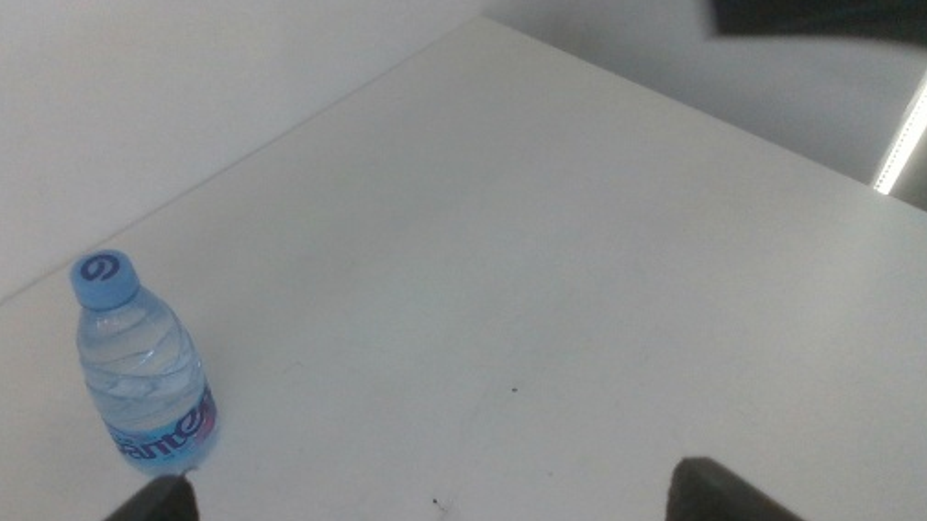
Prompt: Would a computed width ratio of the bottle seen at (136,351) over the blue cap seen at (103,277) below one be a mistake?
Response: yes

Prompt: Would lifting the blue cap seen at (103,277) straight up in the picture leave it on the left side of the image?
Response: yes

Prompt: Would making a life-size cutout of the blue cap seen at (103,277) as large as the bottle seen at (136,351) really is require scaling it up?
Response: yes

